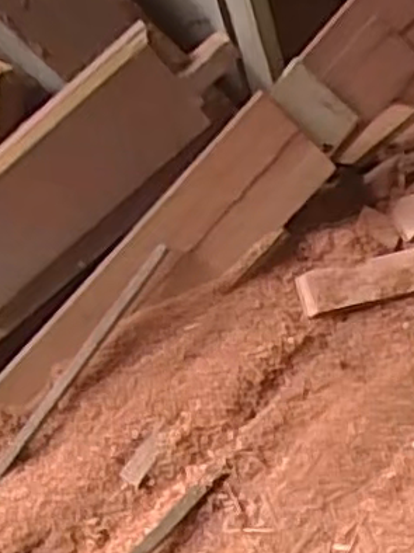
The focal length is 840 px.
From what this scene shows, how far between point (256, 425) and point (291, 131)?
11.02 inches

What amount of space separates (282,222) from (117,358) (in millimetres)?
215

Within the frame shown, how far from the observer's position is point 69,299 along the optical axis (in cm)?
83.7

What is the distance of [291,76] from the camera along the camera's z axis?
0.83 meters

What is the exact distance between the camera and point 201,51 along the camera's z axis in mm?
825

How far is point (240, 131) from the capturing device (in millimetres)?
798

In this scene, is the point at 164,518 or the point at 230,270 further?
the point at 230,270

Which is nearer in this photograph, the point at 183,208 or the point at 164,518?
the point at 164,518

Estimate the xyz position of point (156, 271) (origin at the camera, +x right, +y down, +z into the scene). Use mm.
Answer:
(-50, -4, 837)

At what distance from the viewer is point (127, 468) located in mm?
801

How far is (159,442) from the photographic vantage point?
798 millimetres

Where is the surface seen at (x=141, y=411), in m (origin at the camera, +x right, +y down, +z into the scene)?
(-0.065, 0.133, 0.819)

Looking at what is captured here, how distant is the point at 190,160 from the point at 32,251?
181 mm

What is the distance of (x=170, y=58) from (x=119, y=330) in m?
0.27

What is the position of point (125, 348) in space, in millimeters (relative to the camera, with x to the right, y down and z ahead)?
(-82, 73, 847)

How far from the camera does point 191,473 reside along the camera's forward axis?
77.7cm

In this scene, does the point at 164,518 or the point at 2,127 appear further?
the point at 2,127

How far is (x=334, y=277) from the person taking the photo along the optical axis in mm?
838

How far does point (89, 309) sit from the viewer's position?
0.84 meters

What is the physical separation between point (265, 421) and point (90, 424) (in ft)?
0.59

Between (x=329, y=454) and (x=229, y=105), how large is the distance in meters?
0.38
